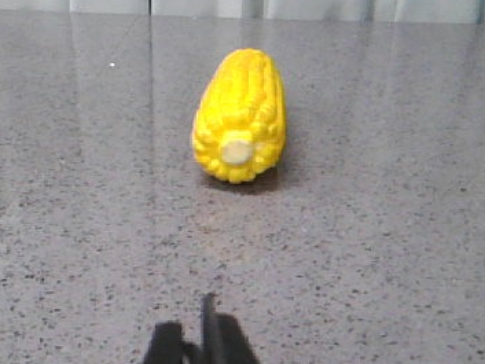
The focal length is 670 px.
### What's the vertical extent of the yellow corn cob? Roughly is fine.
approximately 5 centimeters

